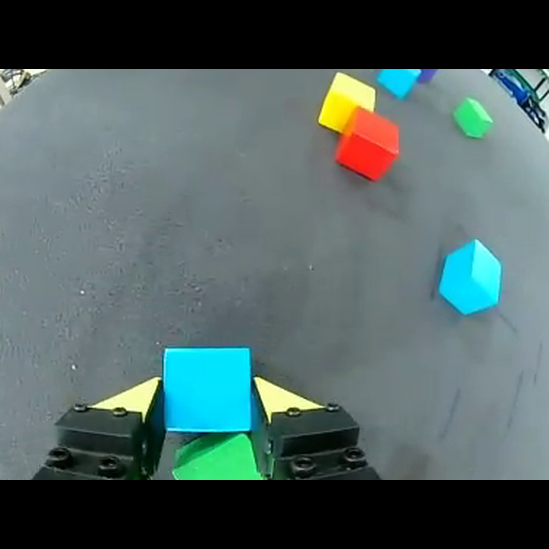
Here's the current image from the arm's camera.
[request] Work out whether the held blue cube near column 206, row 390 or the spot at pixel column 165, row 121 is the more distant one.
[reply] the spot at pixel column 165, row 121
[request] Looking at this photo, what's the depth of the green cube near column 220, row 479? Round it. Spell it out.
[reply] three inches
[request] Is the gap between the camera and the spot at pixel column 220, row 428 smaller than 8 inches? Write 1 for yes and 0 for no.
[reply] 1
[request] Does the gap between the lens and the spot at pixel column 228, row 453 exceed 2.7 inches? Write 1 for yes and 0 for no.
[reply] 1
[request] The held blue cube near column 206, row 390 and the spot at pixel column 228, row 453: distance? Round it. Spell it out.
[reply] one inch
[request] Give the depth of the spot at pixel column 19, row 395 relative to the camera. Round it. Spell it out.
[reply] four inches
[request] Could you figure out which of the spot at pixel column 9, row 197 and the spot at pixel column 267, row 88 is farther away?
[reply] the spot at pixel column 267, row 88
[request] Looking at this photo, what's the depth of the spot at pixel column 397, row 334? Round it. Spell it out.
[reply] six inches
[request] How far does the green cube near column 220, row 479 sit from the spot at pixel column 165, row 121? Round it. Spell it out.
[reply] seven inches
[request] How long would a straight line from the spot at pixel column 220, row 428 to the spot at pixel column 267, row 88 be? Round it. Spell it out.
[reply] eight inches
